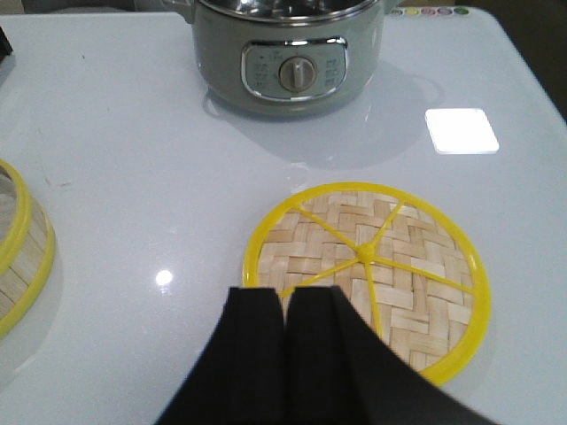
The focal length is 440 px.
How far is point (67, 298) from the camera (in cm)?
40.3
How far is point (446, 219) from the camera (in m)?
0.436
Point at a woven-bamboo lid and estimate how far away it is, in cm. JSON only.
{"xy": [408, 269], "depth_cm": 37.9}
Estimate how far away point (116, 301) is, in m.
0.401
